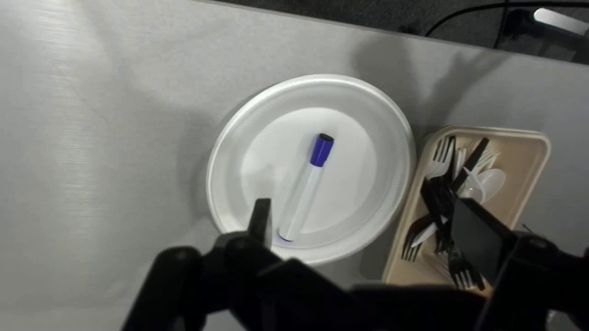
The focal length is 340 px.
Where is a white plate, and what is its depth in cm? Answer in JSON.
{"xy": [357, 169], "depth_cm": 38.5}
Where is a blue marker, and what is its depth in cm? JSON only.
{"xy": [303, 188], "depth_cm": 38.1}
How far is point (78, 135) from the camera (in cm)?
31.1
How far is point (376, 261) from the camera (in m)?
0.456
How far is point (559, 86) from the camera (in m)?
0.387
